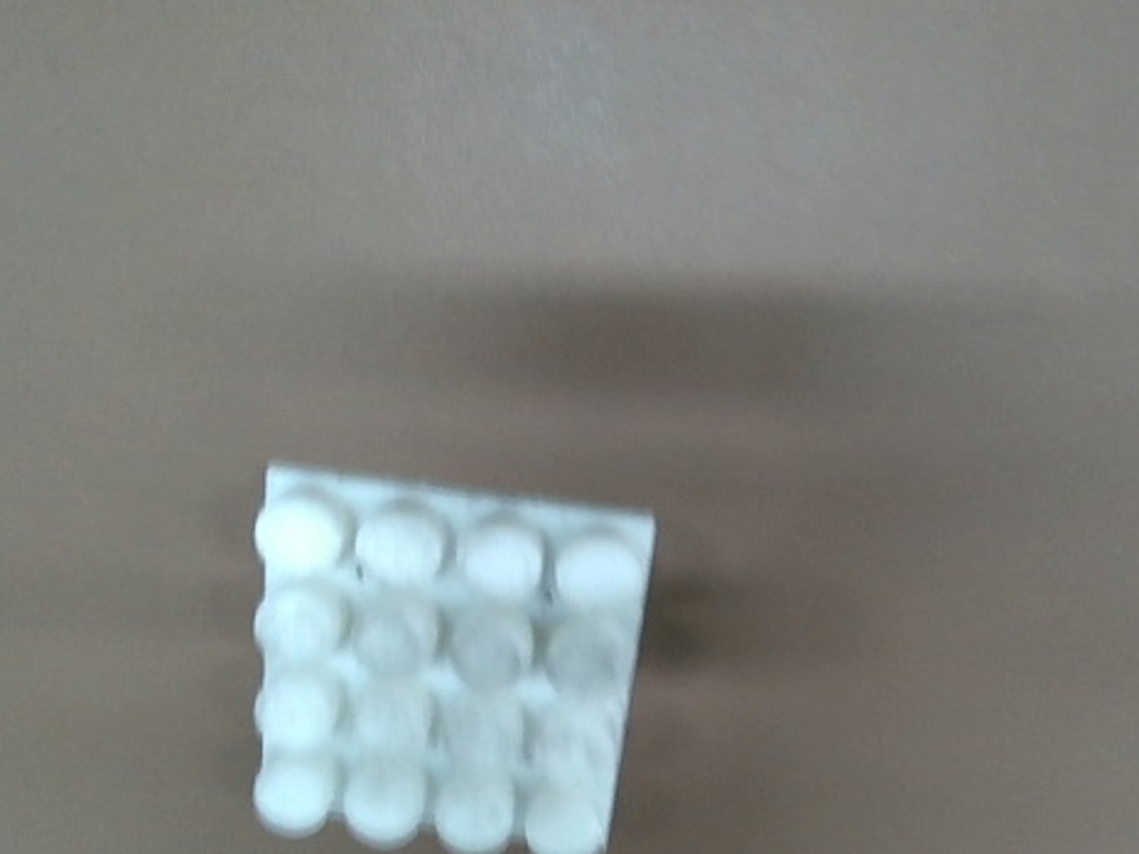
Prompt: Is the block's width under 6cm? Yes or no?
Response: no

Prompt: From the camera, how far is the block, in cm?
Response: 32.3cm from the camera.

